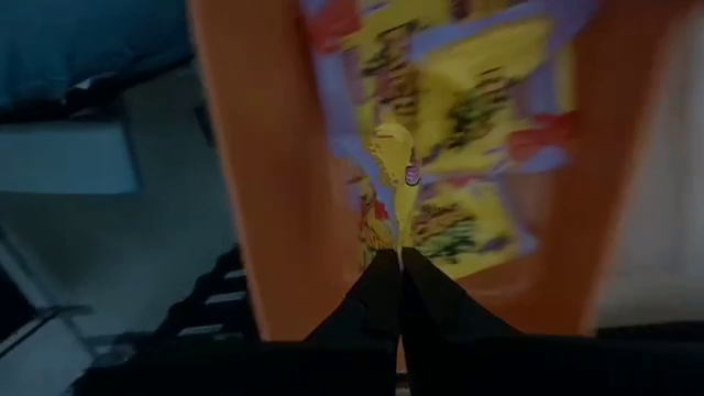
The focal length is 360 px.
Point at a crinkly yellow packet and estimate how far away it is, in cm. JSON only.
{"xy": [470, 237], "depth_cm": 19.0}
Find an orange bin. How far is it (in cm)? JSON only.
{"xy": [539, 289], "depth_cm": 19.3}
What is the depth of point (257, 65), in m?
0.126
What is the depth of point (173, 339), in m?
0.315
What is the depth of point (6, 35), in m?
0.396
